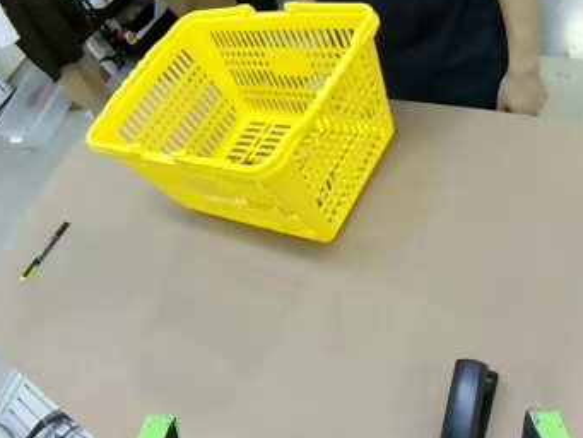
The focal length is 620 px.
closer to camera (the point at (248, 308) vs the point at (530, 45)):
The point at (248, 308)
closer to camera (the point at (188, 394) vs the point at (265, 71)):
The point at (188, 394)
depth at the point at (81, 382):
82 cm
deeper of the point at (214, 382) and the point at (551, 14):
The point at (551, 14)
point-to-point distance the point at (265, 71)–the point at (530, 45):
41 cm
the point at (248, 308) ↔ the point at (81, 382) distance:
28 cm
